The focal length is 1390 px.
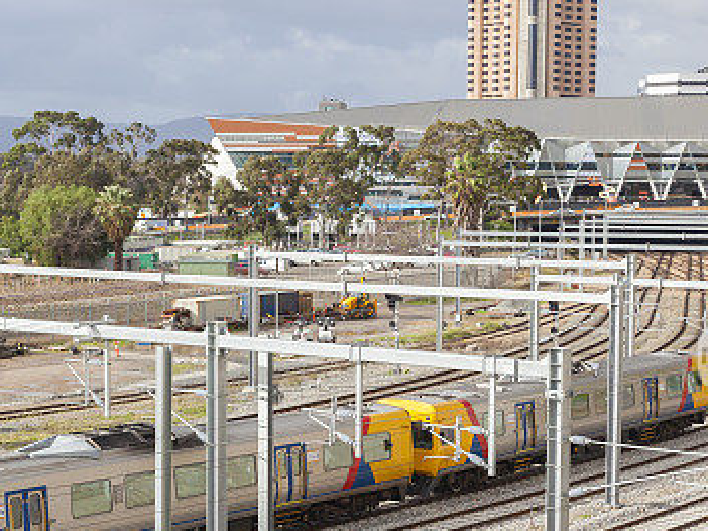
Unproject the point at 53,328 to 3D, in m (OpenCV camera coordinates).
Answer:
(-6.08, 1.27, 28.00)

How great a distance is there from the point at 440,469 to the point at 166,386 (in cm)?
1369

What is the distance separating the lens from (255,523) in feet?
111

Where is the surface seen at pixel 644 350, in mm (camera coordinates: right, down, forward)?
(16147, 4734, 77311)

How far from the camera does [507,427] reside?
1590 inches

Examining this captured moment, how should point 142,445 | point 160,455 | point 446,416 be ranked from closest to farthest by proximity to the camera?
point 160,455
point 142,445
point 446,416

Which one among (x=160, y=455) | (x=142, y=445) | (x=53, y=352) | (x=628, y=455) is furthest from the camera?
(x=53, y=352)

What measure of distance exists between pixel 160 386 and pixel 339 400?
2580cm

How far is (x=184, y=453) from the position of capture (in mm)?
31352

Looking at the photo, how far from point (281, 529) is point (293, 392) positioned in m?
23.4

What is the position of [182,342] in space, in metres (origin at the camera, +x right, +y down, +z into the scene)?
(-3.35, 1.50, 27.03)

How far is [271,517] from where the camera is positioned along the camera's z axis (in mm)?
27693

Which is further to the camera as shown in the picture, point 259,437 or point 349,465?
point 349,465

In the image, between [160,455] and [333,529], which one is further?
[333,529]

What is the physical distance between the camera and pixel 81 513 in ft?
96.5

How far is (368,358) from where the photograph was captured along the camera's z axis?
84.7 ft

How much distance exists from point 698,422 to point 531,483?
11.4m

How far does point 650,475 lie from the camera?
42410 millimetres

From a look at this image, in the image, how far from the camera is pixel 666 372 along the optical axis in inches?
1891

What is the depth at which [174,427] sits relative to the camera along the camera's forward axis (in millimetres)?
32614

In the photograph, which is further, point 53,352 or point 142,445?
point 53,352

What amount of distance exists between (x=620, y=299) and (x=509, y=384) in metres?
7.26

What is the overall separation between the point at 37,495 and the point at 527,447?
17.6 metres
